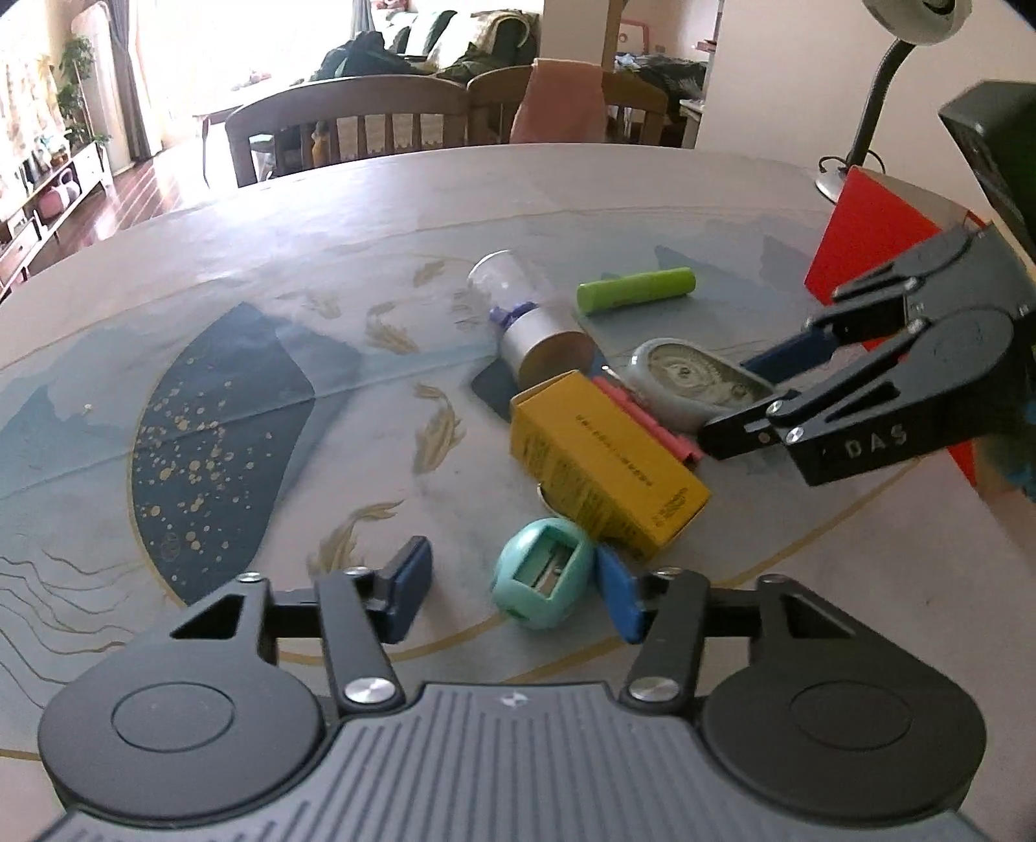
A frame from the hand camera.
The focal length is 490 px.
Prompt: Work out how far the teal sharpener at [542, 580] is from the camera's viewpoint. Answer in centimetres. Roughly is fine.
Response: 14 cm.

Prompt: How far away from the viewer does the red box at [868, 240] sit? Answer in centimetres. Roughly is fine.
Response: The depth is 24 cm.

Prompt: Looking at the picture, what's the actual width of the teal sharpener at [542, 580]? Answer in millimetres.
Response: My estimate is 28 mm.

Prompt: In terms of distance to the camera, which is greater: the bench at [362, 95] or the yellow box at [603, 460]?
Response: The bench is further away.

